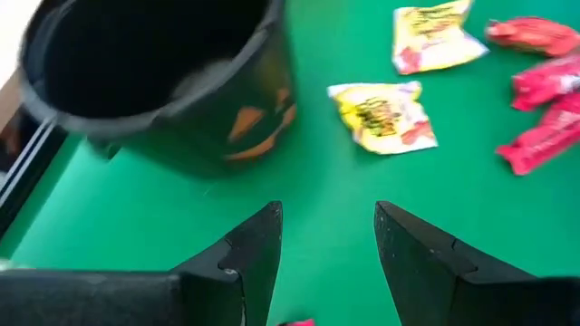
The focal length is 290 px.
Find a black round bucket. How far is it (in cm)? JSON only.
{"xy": [140, 66], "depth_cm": 26.8}
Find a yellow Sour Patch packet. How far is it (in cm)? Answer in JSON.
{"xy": [381, 111], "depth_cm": 24.9}
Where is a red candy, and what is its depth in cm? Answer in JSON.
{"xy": [538, 145], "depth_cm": 22.0}
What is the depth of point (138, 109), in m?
0.270
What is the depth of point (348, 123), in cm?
25.7
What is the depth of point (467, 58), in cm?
25.7
